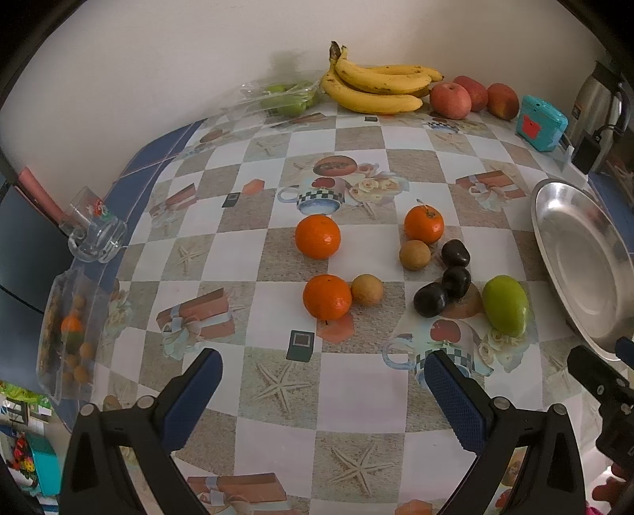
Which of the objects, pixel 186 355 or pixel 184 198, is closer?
pixel 186 355

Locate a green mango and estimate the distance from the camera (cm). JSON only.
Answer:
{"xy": [506, 305], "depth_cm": 14.3}

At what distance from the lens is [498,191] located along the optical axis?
0.724ft

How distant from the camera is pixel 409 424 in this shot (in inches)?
5.76

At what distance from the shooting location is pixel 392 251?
0.211 meters

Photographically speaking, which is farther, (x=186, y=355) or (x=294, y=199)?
(x=294, y=199)

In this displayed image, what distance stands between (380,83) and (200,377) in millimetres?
416

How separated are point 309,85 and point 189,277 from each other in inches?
14.69

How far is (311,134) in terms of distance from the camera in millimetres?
309

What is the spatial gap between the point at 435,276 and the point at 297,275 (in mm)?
121

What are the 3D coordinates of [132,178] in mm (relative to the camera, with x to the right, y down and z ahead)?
(-433, -230, 397)

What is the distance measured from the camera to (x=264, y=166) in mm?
295

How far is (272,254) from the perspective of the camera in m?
0.230

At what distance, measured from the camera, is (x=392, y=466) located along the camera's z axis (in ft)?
0.440

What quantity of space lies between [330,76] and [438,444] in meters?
0.496

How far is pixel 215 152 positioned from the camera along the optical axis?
0.333 metres

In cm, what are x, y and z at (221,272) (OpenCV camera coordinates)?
(-10.1, -0.7, 23.1)

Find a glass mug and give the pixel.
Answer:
[92,233]

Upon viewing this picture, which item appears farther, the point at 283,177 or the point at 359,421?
the point at 283,177
